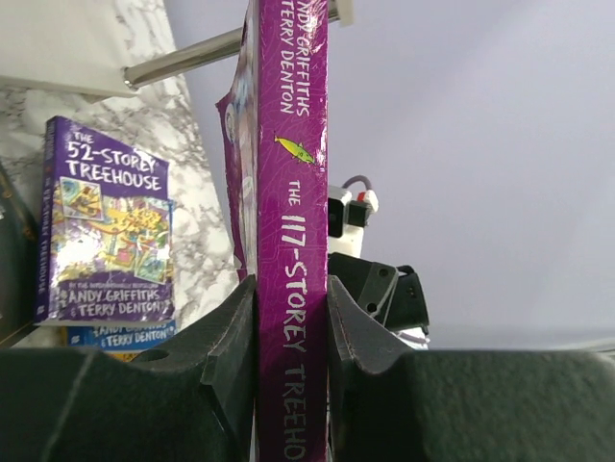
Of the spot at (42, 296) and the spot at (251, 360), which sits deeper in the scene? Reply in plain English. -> Probably the spot at (42, 296).
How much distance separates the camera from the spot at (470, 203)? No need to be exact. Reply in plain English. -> The depth is 76 cm.
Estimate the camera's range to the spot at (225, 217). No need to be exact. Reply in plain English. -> It's about 82 cm away.
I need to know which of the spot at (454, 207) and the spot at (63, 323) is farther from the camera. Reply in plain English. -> the spot at (454, 207)
